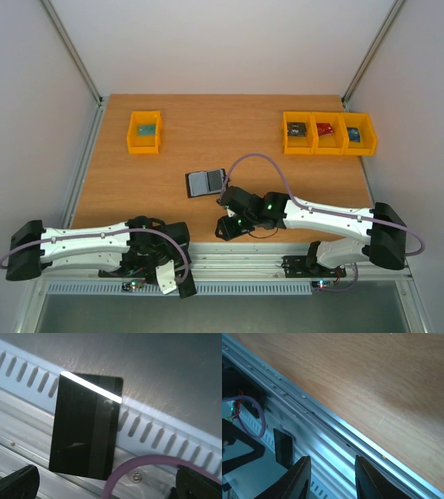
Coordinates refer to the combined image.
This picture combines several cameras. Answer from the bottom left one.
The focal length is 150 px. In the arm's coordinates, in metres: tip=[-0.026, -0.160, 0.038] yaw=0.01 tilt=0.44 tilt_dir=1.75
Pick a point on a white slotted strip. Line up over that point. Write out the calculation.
White slotted strip: pixel (21, 374)
Spot straight below the gripper: (110, 462)
Error right in the picture: about -0.079 m
Error up in the picture: about 0.074 m
Picture right, in the arm's axes = (cos(yaw), sin(yaw)) = (cos(0.01), sin(0.01)) = (1.000, 0.010)
Picture up, in the arm's axes = (-sin(yaw), cos(yaw)) = (-0.010, 1.000)
Move = error right * picture right + error up * picture up = -0.079 * (1.000, 0.010) + 0.074 * (-0.010, 1.000) = (-0.080, 0.073) m
New position = tip + move = (-0.026, -0.160) + (-0.080, 0.073) = (-0.106, -0.087) m
Distance to move = sqrt((-0.080)^2 + 0.073^2) = 0.108 m
Already lined up (within 0.02 m)? 0.108 >= 0.02, so no
